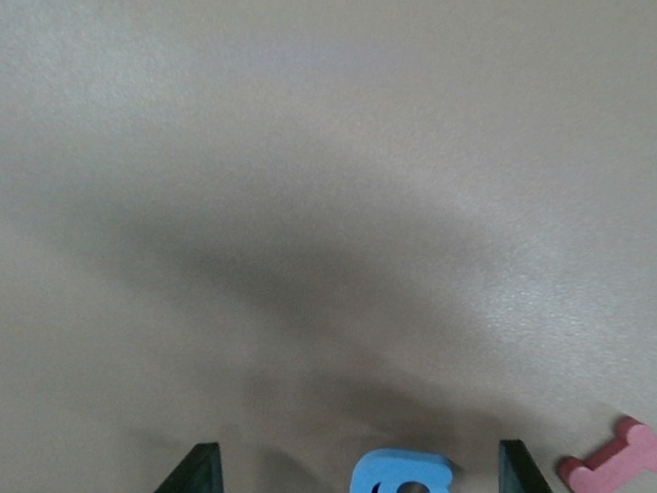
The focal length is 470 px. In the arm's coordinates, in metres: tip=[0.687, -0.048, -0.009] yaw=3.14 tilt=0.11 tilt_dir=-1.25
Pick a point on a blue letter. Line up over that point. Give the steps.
Blue letter: pixel (402, 489)
Going straight down, the gripper lands at: (361, 448)
Offset right in the picture ≈ 0.014 m
Offset up in the picture ≈ -0.013 m
Picture right, in the arm's axes = (cos(yaw), sin(yaw)) = (cos(3.14), sin(3.14)) = (-1.000, 0.002)
Picture up, in the arm's axes = (-sin(yaw), cos(yaw)) = (-0.002, -1.000)
Move = offset right * picture right + offset up * picture up = 0.014 * (-1.000, 0.002) + (-0.013) * (-0.002, -1.000) = (-0.014, 0.013) m
Target = tip + move = (0.687, -0.048) + (-0.014, 0.013) = (0.673, -0.035) m
Distance to move = sqrt((-0.014)^2 + 0.013^2) = 0.019 m
Lined up to begin with (within 0.02 m)? 0.019 < 0.02, so yes
